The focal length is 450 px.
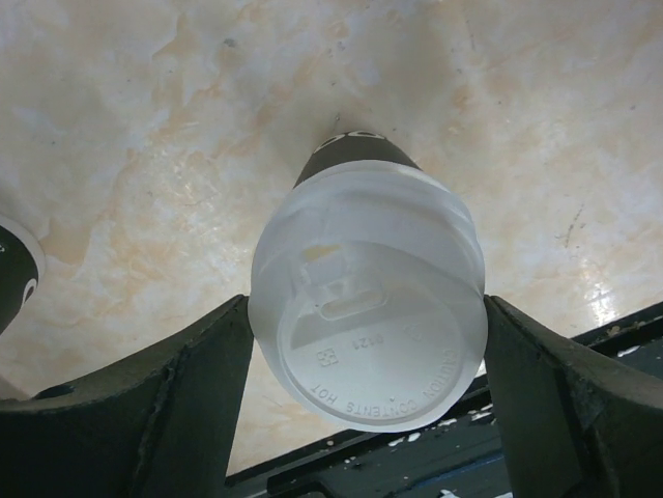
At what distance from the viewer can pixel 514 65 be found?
0.794ft

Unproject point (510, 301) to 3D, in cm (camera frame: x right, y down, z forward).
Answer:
(13.1, 3.8, 31.7)

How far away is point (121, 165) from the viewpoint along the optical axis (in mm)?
273

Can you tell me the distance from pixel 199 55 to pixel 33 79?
0.296ft

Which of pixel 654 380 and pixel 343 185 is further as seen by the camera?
pixel 343 185

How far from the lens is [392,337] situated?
13.5cm

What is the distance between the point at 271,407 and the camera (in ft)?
1.205

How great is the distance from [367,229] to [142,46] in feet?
0.615

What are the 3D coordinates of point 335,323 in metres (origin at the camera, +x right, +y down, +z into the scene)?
(0.001, 0.022, 0.136)

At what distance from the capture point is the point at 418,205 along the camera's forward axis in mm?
133

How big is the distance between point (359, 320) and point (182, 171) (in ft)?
0.599

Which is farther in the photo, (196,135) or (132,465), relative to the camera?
(196,135)

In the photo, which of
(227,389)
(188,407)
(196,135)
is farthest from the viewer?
(196,135)

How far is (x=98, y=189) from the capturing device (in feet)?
0.918

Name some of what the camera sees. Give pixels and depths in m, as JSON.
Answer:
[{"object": "lid", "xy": [368, 301], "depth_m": 0.132}]

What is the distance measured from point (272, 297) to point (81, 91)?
0.193 m

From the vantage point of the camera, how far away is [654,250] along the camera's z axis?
29.6cm

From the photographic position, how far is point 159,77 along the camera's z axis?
249mm
